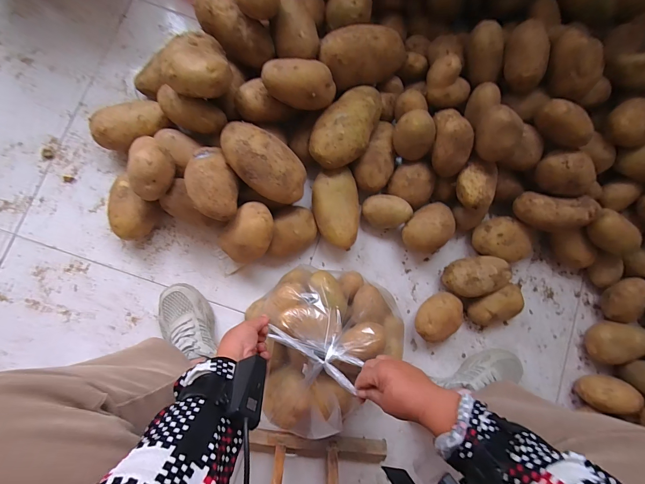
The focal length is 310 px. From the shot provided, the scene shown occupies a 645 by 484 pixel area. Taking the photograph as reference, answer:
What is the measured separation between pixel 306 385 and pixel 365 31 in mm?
642

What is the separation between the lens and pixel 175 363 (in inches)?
19.21

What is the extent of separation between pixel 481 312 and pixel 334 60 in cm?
58.6

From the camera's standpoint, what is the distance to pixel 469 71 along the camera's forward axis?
64.9cm

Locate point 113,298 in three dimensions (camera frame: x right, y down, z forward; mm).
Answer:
(-435, 118, 656)

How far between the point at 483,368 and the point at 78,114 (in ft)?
3.404

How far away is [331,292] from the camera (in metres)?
0.567

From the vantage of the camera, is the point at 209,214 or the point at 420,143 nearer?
the point at 209,214

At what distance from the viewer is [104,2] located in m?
0.739

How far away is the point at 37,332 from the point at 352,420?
671 mm

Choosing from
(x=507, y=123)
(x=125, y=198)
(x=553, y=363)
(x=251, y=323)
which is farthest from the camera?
(x=553, y=363)

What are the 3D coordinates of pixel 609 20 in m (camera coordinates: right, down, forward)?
(0.569, -0.439, 0.624)

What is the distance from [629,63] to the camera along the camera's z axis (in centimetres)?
57.4

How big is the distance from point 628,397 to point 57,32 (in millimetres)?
1463

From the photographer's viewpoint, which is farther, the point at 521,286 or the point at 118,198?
the point at 521,286

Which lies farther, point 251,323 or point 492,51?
point 492,51

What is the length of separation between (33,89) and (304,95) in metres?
0.632

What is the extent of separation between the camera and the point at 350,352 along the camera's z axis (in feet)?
1.667

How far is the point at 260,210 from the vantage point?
1.930 ft

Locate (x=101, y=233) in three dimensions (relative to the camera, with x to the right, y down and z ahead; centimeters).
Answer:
(-47.7, -1.9, 67.8)

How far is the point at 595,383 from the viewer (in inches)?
25.60

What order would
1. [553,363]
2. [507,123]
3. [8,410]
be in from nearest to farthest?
1. [8,410]
2. [507,123]
3. [553,363]

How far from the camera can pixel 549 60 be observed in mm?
601
